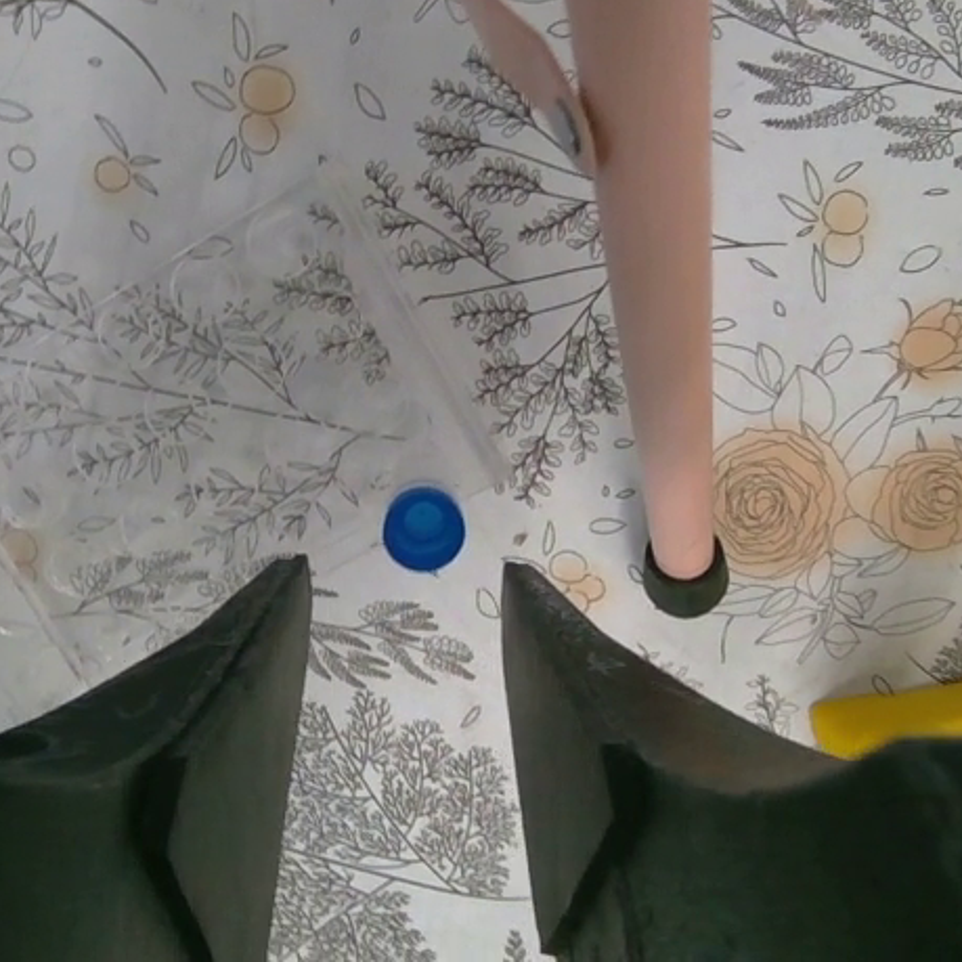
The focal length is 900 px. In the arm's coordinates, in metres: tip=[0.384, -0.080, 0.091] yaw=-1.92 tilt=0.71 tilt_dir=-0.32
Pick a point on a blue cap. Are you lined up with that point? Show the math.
Blue cap: at (426, 522)
Going straight down, the gripper lands at: (413, 491)
Offset right in the picture ~ 0.004 m
Offset up in the picture ~ 0.010 m, after correcting for the viewing angle (in raw pixels, the point is below the landing spot)
Picture right, in the arm's axes = (cos(yaw), sin(yaw)) = (cos(-1.92), sin(-1.92)) = (-0.342, -0.940)
Picture up, in the arm's axes = (-sin(yaw), cos(yaw)) = (0.940, -0.342)
Move = offset right * picture right + offset up * picture up = 0.004 * (-0.342, -0.940) + 0.010 * (0.940, -0.342) = (0.008, -0.007) m
Target = tip + move = (0.384, -0.080) + (0.008, -0.007) = (0.392, -0.087) m
Distance to move = sqrt(0.008**2 + (-0.007)**2) = 0.011 m
Lined up (within 0.02 m)? 0.011 < 0.02, so yes
